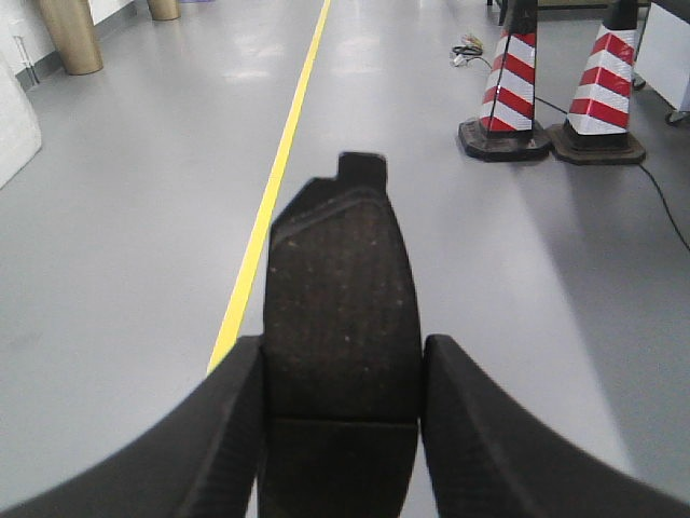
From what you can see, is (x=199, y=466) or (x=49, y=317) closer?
(x=199, y=466)

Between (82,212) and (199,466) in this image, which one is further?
(82,212)

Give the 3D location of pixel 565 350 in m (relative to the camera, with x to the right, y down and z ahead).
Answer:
(0.591, 0.286, 1.436)

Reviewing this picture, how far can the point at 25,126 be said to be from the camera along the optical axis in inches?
96.97

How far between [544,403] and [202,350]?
904 millimetres

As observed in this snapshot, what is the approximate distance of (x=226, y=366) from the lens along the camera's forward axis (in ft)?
0.324

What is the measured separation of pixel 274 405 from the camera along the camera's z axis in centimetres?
12.1

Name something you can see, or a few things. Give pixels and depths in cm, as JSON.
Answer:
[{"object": "groove", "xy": [339, 421], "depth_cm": 11.9}]

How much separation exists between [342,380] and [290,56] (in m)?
3.709

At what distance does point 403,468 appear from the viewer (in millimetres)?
128

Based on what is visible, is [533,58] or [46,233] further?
[533,58]

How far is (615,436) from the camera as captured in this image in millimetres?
1226

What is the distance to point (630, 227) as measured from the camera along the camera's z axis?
6.154ft

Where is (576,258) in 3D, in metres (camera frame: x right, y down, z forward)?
(0.755, 0.050, 1.746)

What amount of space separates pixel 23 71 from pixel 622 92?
10.575 feet

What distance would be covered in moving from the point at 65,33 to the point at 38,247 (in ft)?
6.406

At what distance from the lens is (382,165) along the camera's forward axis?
0.151m

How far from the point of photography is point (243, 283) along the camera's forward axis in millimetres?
1704
